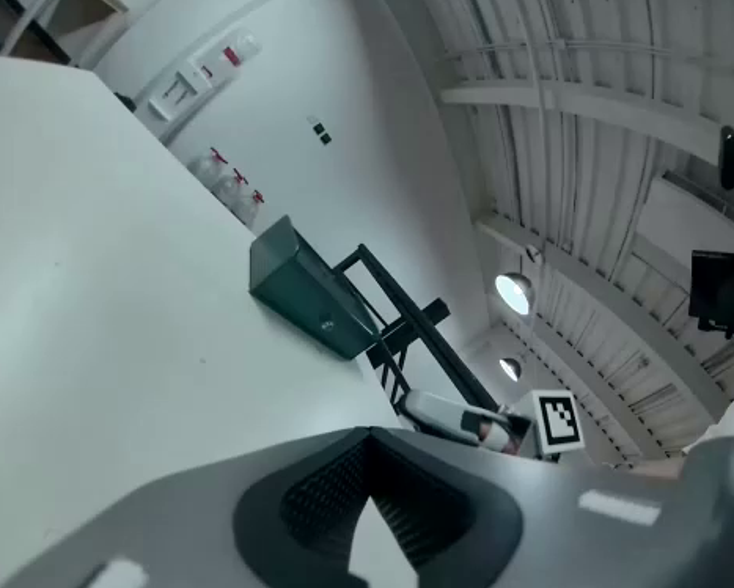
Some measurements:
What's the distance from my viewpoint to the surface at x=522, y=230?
approximately 277.9 cm

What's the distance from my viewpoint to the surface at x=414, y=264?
approximately 338.2 cm

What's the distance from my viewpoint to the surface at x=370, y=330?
approximately 41.2 cm

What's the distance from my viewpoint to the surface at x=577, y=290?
approximately 210.0 cm

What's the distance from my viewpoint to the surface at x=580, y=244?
approximately 205.8 cm

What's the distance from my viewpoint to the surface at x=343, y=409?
approximately 28.6 cm

